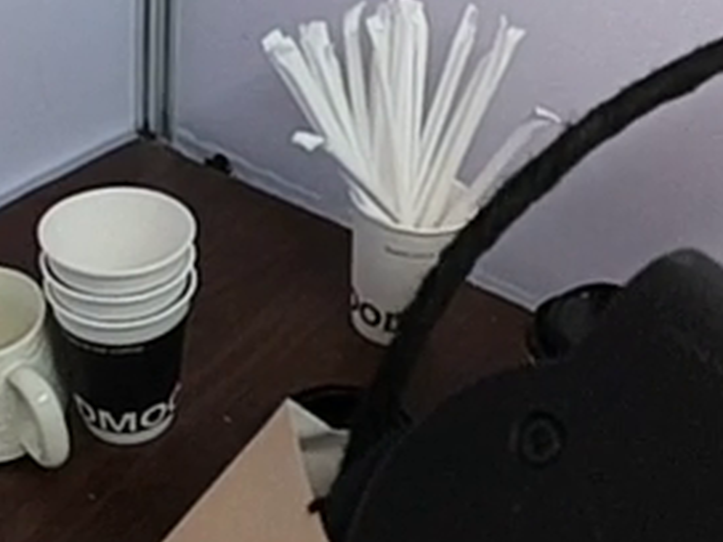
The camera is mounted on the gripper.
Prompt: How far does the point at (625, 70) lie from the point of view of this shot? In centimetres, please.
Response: It's roughly 64.9 cm from the lens.

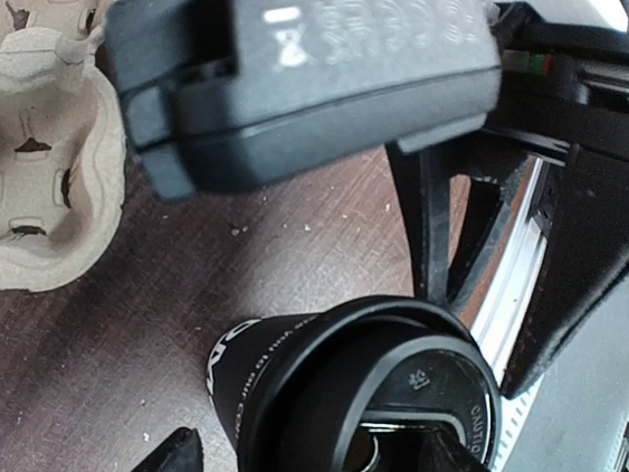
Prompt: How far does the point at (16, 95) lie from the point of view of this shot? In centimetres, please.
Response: It's roughly 12.6 cm from the lens.

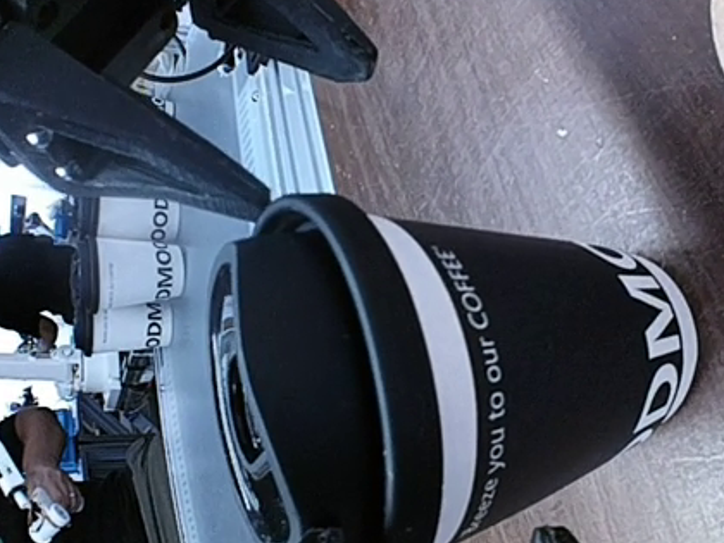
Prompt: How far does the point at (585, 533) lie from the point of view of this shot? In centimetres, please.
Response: It's roughly 18.5 cm from the lens.

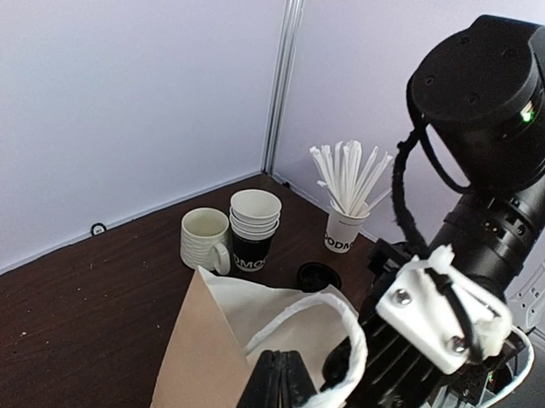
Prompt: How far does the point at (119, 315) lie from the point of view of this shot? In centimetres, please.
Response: It's roughly 42.9 cm from the lens.

